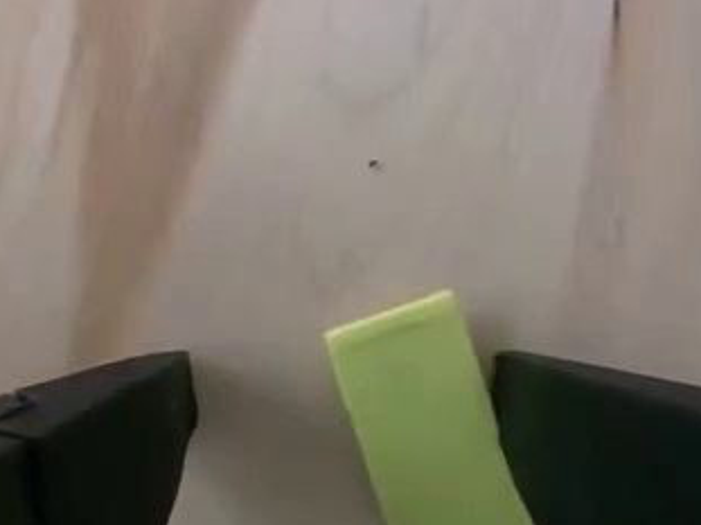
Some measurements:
1. How distant is the yellow eraser @ <433, 449> from pixel <494, 305>?
~2.4 centimeters.
2. How distant is pixel <280, 21> from pixel <100, 343>?
~5.6 centimeters.
3. How distant is pixel <359, 111> from pixel <210, 194>?
~2.6 centimeters.
4. How distant is pixel <176, 143> from pixel <330, 393>?
~4.4 centimeters.
5. How far does the camera sit from pixel <210, 194>?
~10.9 centimeters.
6. From the camera, how far is the yellow eraser @ <433, 449>?
~10.8 centimeters.
